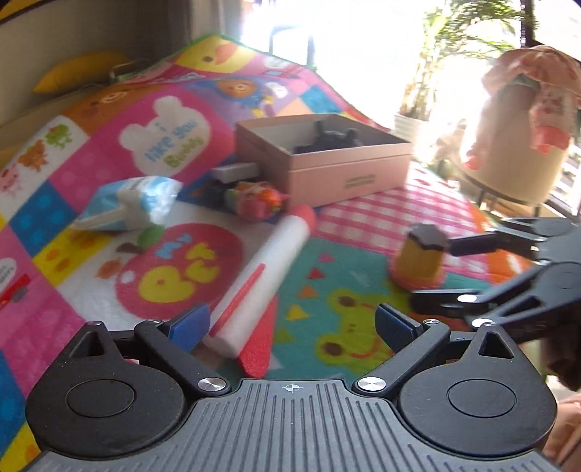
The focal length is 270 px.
Question: How far is point (219, 438) to point (317, 291)? Answer in mm. Reply in plain English.
Answer: My estimate is 176 mm.

Question: Say the depth of point (317, 291). Answer in mm. Reply in plain English.
Answer: Depth: 216 mm.

Question: Report the depth value at point (219, 438). Answer in mm. Reply in plain English.
Answer: Its depth is about 43 mm.

Question: Can you measure point (223, 177) to point (295, 163)? Answer in mm. Reply in plain English.
Answer: Best guess: 94 mm.

